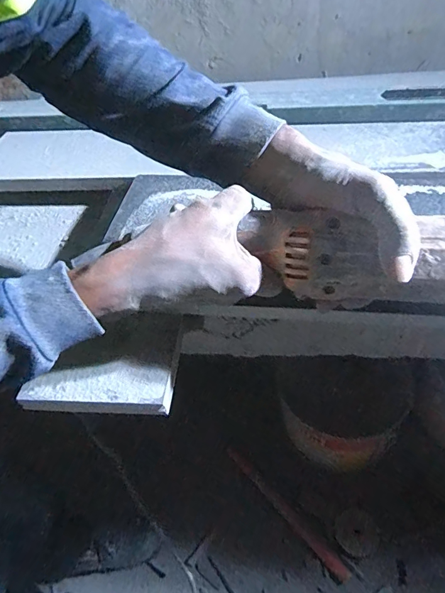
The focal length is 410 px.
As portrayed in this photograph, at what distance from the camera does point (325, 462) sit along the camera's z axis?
3.257 feet

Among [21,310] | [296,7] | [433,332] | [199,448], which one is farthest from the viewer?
[199,448]

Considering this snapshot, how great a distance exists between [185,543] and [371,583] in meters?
0.408

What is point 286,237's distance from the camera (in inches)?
11.65

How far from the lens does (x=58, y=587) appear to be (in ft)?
2.663

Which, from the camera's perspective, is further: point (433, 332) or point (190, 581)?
point (190, 581)

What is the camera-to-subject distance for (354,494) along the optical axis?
944 mm

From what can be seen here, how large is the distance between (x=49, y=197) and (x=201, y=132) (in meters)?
0.372

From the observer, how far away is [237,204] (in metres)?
0.298

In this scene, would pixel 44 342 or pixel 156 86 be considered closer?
pixel 44 342

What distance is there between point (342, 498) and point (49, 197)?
883mm

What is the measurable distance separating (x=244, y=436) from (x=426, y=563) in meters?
0.462

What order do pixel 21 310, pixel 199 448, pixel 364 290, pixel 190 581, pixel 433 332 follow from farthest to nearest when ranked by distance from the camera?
pixel 199 448 > pixel 190 581 > pixel 433 332 > pixel 364 290 > pixel 21 310

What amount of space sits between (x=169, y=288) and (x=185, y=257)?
2.4 cm

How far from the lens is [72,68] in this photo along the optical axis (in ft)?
1.016

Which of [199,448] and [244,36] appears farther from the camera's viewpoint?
[199,448]

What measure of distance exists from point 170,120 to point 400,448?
0.917 meters

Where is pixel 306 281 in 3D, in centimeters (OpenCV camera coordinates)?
(6.1, -1.1, 30.0)

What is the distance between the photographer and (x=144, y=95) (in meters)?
0.312

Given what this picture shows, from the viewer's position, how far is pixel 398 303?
0.311 meters

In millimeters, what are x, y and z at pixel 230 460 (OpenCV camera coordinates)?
(20, 420, 1051)

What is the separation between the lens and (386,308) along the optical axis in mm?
327

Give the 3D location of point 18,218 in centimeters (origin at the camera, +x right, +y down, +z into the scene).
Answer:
(-27.9, -10.6, 56.1)
